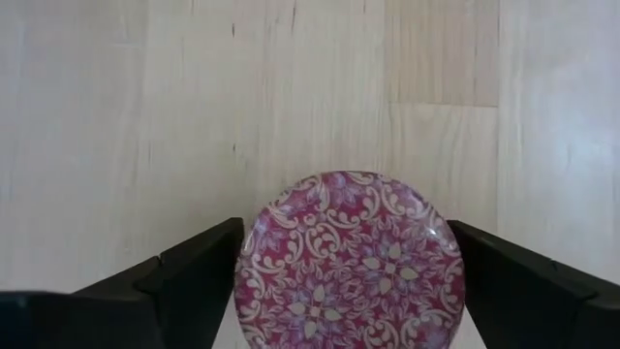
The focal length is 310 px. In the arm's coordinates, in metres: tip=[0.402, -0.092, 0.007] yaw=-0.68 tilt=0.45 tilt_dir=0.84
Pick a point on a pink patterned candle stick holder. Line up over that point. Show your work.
Pink patterned candle stick holder: at (349, 262)
Spot straight below the gripper: (341, 232)
Error right in the picture ≈ -0.001 m
Error up in the picture ≈ -0.006 m
Picture right, in the arm's axes = (cos(yaw), sin(yaw)) = (cos(-0.68), sin(-0.68)) = (0.778, -0.629)
Picture up, in the arm's axes = (-sin(yaw), cos(yaw)) = (0.629, 0.778)
Move = error right × picture right + error up × picture up = -0.001 × (0.778, -0.629) + (-0.006) × (0.629, 0.778) = (-0.005, -0.004) m
Target = tip + move = (0.402, -0.092) + (-0.005, -0.004) = (0.397, -0.096) m
Distance to move = √((-0.005)² + (-0.004)²) = 0.006 m
Lined up before the move (within 0.02 m)? 0.006 < 0.02, so yes
